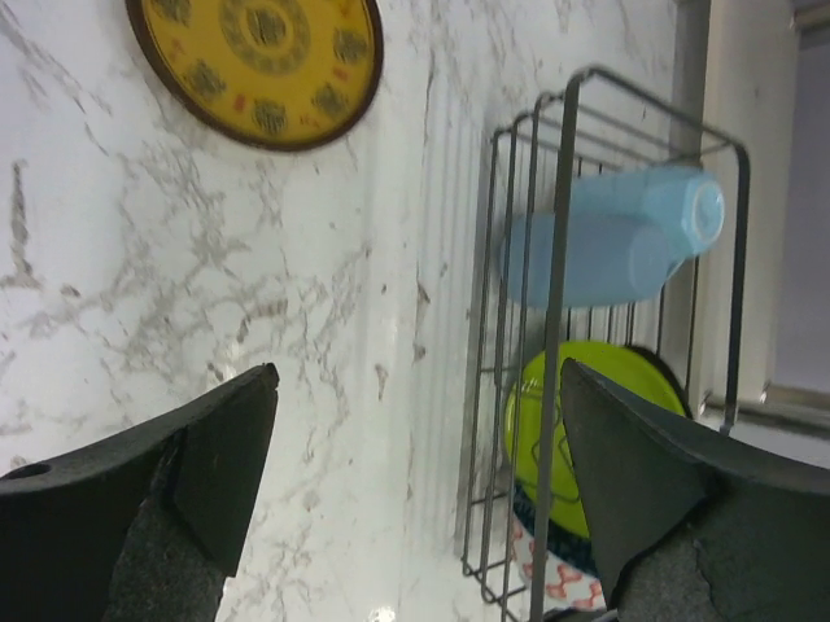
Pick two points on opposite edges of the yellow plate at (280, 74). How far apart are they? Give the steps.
Real size ≈ 13.5 cm
Opposite edges: (158, 75), (379, 75)
Size in the image = 379 - 158 = 221 px
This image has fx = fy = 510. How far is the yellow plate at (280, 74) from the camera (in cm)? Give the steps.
Distance from the camera = focal length × real size / size in the image = 510 × 13.5 / 221 = 31.2 cm
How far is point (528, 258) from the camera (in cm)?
34.8
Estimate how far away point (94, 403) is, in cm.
27.1
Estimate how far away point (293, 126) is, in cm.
31.6
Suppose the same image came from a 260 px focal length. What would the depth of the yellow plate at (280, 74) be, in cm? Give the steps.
Distance from the camera = focal length × real size / size in the image = 260 × 13.5 / 221 = 15.9 cm
